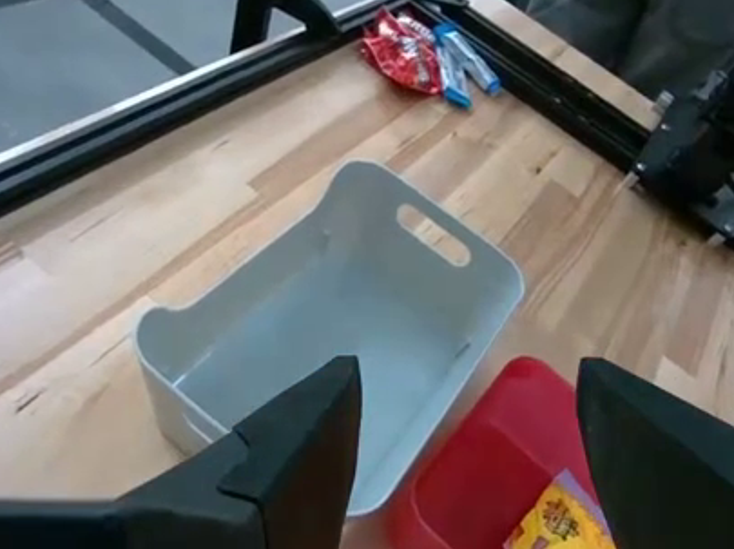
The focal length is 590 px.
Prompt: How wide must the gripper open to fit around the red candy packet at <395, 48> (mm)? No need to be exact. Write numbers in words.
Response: eighty-seven millimetres

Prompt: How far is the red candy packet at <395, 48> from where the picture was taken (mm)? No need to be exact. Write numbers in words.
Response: five hundred eighty-one millimetres

